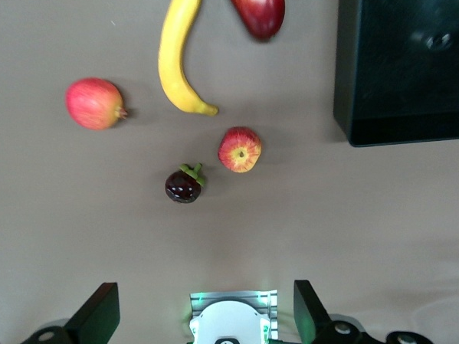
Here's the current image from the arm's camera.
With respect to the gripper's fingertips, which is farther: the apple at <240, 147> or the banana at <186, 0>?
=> banana
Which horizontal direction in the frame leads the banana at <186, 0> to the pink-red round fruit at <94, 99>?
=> left
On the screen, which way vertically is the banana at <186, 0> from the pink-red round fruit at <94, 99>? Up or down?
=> up
